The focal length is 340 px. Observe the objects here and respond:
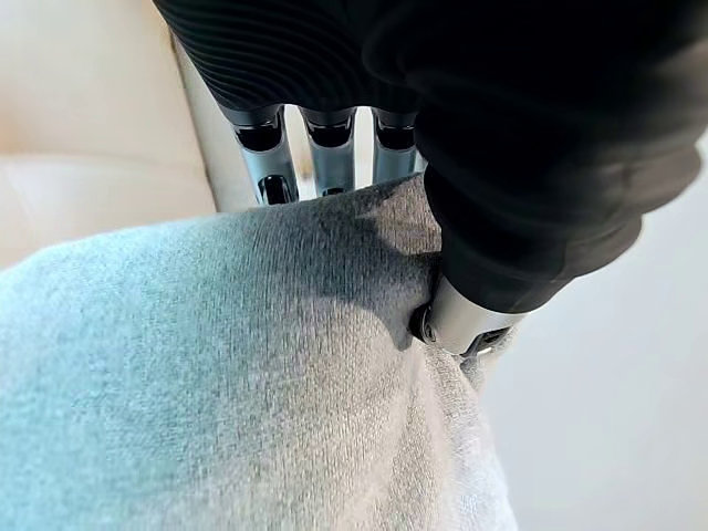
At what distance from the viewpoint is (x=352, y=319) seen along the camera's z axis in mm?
82

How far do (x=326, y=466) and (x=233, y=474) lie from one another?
2.6cm

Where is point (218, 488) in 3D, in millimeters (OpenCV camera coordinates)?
(-38, 55, 91)

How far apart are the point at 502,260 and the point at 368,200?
4.1 centimetres

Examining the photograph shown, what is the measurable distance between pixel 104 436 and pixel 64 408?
0.047 ft

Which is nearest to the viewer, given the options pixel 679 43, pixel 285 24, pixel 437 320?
pixel 679 43

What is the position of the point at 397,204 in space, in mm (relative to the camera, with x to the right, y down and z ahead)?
(10, -21, 90)

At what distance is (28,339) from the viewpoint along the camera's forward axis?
101 millimetres

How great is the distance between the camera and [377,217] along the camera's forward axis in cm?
8.9

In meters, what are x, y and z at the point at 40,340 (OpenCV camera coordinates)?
(-0.095, 0.017, 0.101)

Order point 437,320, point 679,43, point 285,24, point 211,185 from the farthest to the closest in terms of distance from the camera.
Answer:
1. point 211,185
2. point 437,320
3. point 285,24
4. point 679,43

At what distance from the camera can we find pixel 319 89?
0.266 ft

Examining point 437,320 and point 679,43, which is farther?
point 437,320

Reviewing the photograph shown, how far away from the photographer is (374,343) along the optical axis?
8.4cm

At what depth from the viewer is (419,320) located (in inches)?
3.48

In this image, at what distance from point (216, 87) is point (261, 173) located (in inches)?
1.41

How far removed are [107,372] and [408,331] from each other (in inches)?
3.47

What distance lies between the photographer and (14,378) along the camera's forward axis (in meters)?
0.098

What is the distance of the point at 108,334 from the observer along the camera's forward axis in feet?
0.335

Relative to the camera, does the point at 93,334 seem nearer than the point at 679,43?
No

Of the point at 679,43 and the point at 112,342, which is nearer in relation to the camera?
the point at 679,43

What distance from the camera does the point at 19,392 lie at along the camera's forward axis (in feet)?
0.318

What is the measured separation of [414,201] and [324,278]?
0.032 meters
